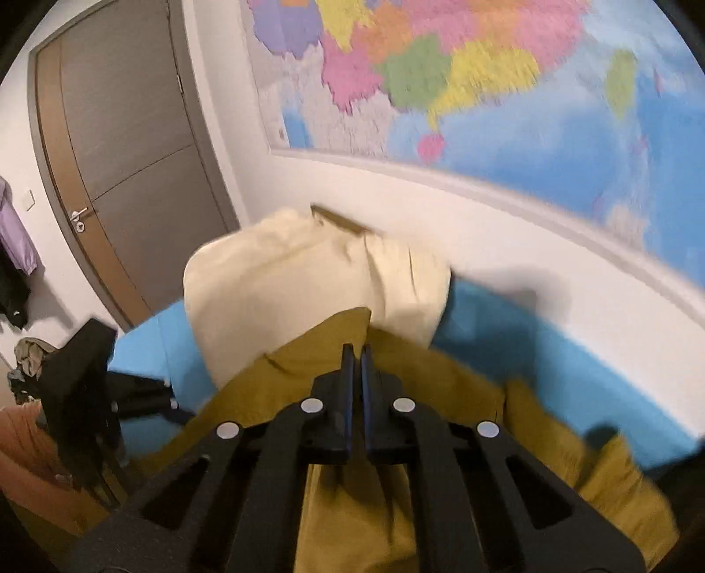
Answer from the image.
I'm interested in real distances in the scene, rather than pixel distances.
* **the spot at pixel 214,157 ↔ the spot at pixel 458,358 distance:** 1.317 m
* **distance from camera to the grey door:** 0.883 m
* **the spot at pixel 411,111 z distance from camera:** 0.197 m
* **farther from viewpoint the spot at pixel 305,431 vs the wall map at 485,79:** the wall map at 485,79
